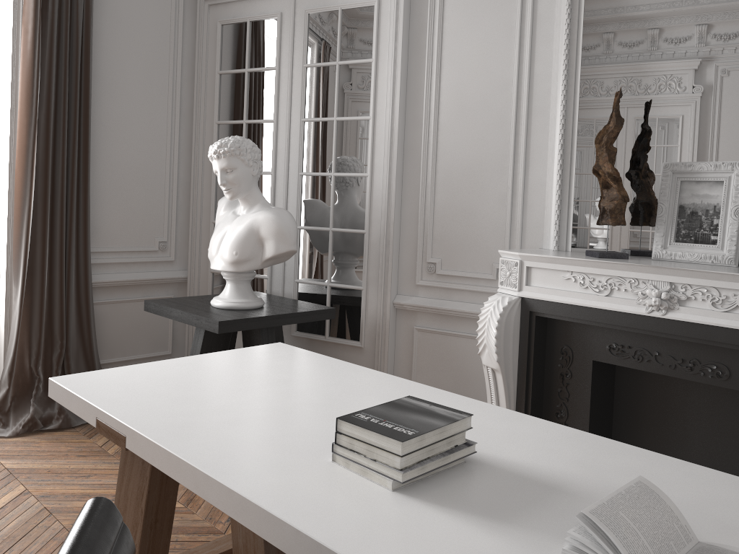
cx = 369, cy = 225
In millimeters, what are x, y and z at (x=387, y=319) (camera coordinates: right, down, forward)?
(105, 537, 3645)

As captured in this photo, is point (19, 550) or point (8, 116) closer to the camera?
point (19, 550)

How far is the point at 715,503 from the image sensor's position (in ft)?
4.26

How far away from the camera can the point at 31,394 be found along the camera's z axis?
3609 millimetres

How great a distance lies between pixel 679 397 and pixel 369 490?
2022mm

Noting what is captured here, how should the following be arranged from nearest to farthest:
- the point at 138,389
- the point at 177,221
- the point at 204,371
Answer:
the point at 138,389, the point at 204,371, the point at 177,221

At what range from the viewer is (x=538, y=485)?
1.35 m

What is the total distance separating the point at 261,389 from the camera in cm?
195

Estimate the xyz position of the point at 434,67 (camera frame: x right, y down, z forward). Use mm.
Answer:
(367, -888, 3589)

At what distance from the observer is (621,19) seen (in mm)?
2984

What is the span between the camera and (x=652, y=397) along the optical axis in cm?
286

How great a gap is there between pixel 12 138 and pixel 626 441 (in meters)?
3.62

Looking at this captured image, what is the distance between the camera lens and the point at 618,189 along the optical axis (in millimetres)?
2784

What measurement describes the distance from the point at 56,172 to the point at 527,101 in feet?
8.88

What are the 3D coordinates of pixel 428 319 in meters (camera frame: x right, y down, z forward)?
(0.33, 0.54, 3.62)

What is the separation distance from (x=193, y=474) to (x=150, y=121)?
3.29m

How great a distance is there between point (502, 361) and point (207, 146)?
98.8 inches

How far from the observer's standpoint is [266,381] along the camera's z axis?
203cm

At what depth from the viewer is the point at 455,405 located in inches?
74.0

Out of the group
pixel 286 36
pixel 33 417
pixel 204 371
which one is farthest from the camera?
pixel 286 36

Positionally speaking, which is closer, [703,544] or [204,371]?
[703,544]

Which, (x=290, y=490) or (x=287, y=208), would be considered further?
(x=287, y=208)

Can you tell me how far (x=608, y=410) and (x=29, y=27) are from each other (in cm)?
365
